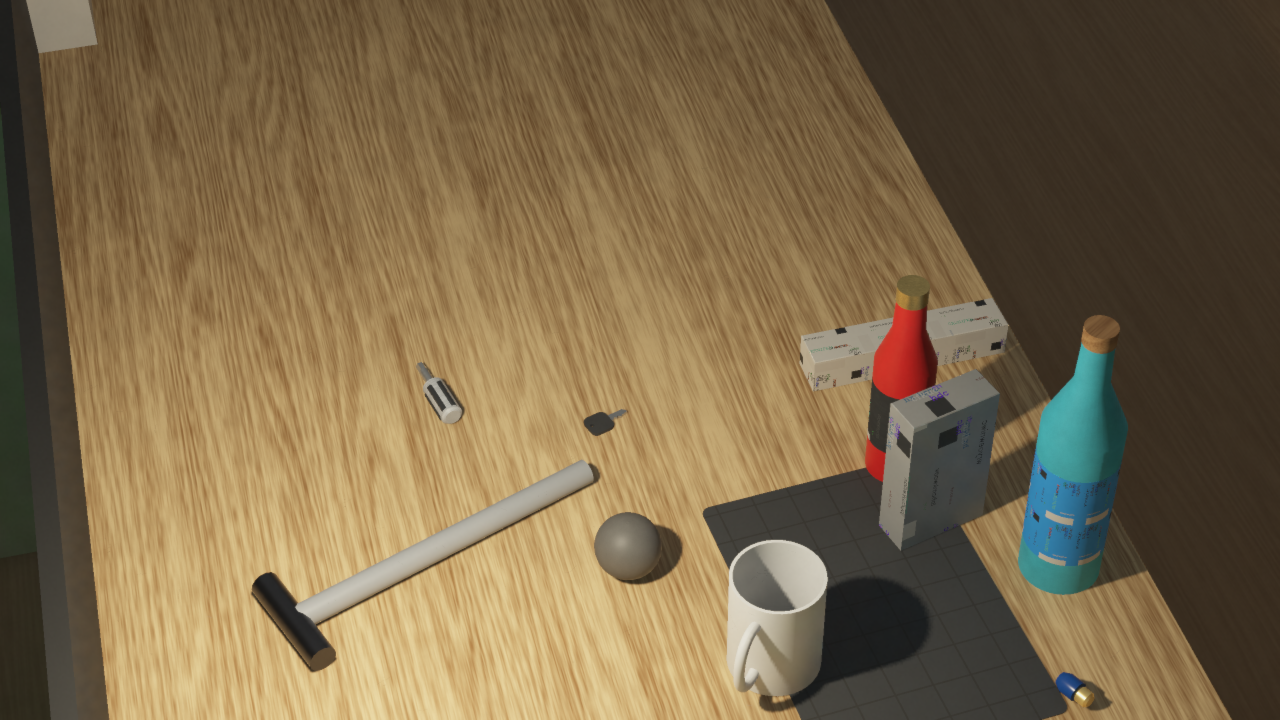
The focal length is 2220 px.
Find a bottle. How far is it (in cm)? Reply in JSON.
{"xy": [899, 365], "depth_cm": 205.7}
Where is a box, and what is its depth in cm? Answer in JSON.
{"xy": [860, 343], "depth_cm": 224.6}
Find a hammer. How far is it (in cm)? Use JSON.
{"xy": [403, 564], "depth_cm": 205.7}
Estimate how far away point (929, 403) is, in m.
2.004
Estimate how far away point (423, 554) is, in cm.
206.6
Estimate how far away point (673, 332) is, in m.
2.320
